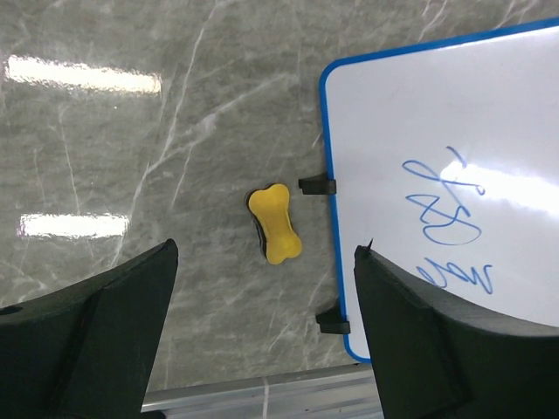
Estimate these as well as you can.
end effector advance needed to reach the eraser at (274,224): 10.8 cm
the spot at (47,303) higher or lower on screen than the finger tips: lower
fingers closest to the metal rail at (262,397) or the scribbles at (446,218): the scribbles
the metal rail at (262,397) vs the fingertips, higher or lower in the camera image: lower
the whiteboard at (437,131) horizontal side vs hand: right
